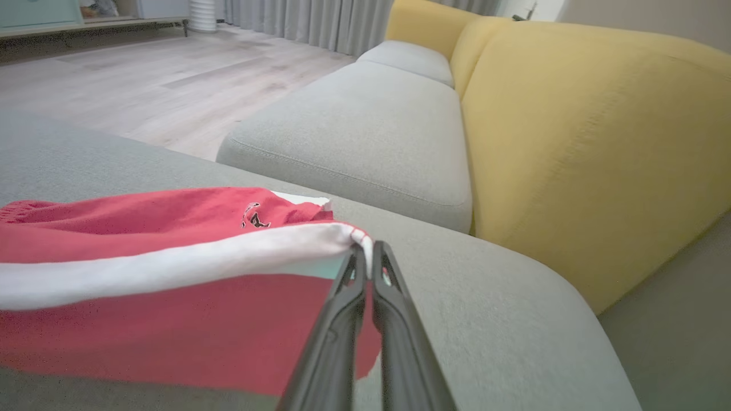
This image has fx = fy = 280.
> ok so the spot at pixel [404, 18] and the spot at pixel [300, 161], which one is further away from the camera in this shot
The spot at pixel [404, 18].
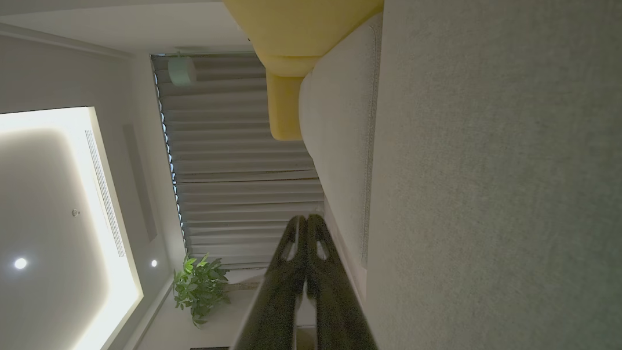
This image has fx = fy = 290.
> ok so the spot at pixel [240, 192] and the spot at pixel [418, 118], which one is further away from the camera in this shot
The spot at pixel [240, 192].
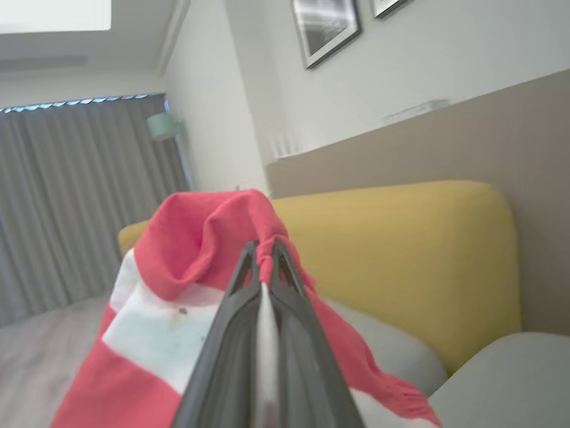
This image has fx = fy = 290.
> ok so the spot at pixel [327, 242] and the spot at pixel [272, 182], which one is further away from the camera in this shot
The spot at pixel [272, 182].
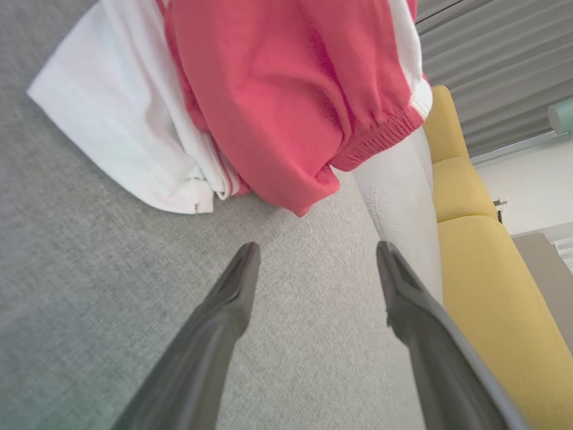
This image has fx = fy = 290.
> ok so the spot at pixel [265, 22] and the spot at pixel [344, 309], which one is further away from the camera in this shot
The spot at pixel [344, 309].
